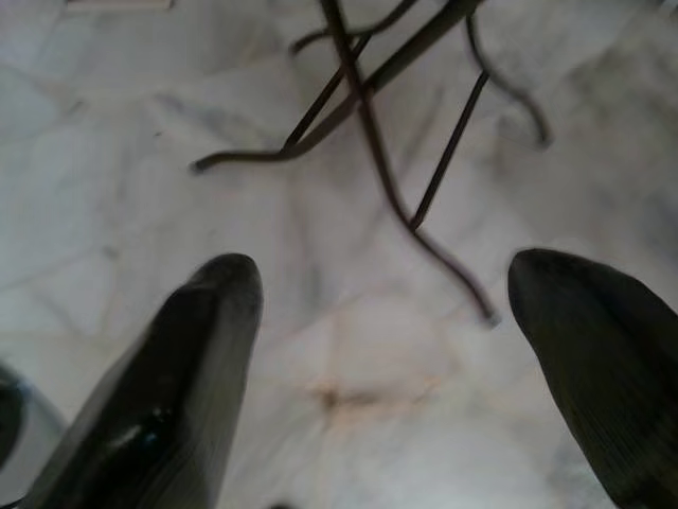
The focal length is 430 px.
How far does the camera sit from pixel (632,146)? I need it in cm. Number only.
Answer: 100.3
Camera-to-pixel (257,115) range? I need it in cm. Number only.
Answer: 94.3
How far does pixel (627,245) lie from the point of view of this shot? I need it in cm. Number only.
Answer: 86.2
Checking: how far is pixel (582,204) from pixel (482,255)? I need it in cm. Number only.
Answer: 26.8
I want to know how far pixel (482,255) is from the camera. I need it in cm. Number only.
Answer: 83.2
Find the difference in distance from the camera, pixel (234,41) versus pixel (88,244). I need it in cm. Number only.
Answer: 23.0
